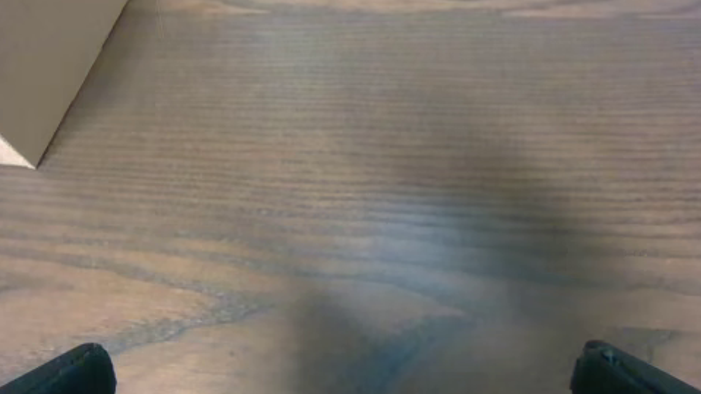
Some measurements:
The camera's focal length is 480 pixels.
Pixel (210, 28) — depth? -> ~0.281 meters
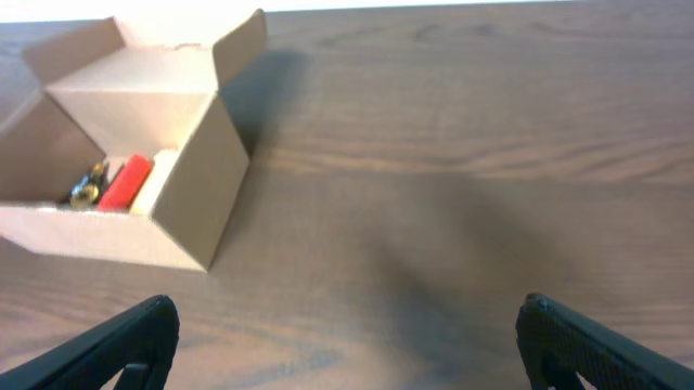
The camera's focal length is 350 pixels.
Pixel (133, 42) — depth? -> ~0.436 meters
